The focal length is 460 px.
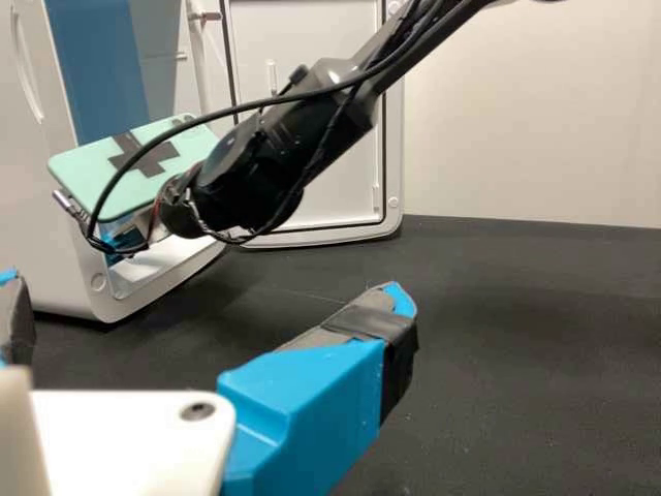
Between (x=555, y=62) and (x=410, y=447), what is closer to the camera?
(x=410, y=447)

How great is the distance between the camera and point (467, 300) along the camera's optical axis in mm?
463

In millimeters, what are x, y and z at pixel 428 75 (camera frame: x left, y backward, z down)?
(-157, -736, -275)

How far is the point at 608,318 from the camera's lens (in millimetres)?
419

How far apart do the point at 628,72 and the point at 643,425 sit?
531 mm

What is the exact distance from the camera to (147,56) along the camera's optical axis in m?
0.553

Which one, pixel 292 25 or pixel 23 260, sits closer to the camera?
pixel 23 260

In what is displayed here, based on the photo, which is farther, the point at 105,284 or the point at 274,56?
the point at 274,56

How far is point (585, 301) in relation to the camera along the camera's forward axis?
1.484 ft

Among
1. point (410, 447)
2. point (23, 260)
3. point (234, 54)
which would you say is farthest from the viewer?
point (234, 54)

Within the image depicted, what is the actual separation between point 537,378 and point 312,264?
296 millimetres

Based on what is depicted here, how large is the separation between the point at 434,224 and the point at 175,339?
0.424m

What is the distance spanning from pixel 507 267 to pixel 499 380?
226 millimetres

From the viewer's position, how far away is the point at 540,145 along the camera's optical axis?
0.707 m

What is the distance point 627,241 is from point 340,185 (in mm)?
376

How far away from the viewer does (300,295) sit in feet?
1.612

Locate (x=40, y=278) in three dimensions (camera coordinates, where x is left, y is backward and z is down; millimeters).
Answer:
(249, -406, 25)

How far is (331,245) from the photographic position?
629 millimetres

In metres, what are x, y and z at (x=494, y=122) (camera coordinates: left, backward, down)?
(-0.256, -0.721, -0.197)

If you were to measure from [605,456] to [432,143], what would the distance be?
1.888 ft

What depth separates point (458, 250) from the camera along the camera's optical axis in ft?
1.946

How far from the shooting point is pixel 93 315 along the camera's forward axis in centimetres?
40.5

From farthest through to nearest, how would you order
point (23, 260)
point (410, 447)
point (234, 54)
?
point (234, 54) → point (23, 260) → point (410, 447)
